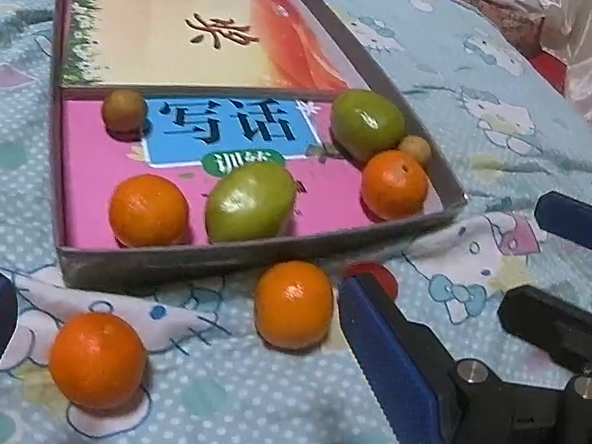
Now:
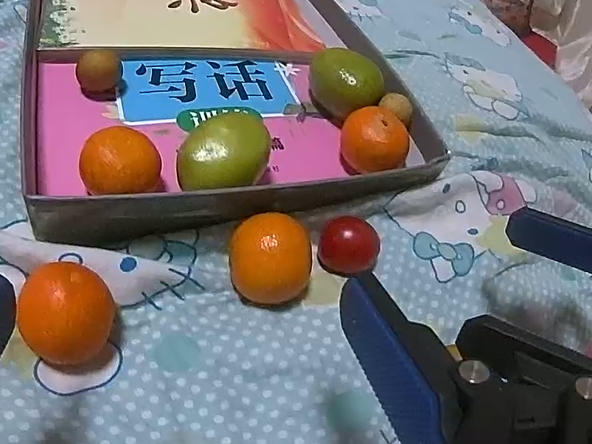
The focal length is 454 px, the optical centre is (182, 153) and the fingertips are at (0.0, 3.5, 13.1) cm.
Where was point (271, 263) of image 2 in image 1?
[294, 310]
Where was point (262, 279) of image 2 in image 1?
[285, 325]
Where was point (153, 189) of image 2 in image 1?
[182, 239]
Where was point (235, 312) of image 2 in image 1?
[259, 356]
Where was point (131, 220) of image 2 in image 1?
[161, 269]
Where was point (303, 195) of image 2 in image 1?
[326, 243]
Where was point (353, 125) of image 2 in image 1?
[374, 170]
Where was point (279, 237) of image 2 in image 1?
[303, 286]
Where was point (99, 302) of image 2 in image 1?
[130, 349]
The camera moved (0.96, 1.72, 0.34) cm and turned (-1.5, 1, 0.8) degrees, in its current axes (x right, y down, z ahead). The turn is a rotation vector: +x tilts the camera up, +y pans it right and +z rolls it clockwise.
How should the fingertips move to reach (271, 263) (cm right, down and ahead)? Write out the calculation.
In image 1: (294, 310)
Lens distortion: too large to triangulate
Depth by eye ≈ 18.1 cm
Right of the camera ≈ 3.7 cm
Down from the camera ≈ 4.6 cm
Offset = (right, down, depth) - fingertips = (3.7, 4.6, 18.1) - (0.0, 3.5, 13.1) = (3.7, 1.1, 5.0) cm
Between the fingers? no
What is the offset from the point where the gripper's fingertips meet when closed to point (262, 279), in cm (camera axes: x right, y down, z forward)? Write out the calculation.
In image 1: (285, 325)
Lens distortion: too large to triangulate
Depth by eye ≈ 18.1 cm
Right of the camera ≈ 3.3 cm
Down from the camera ≈ 5.2 cm
Offset = (right, down, depth) - fingertips = (3.3, 5.2, 18.1) - (0.0, 3.5, 13.1) = (3.3, 1.7, 5.0) cm
Between the fingers? no
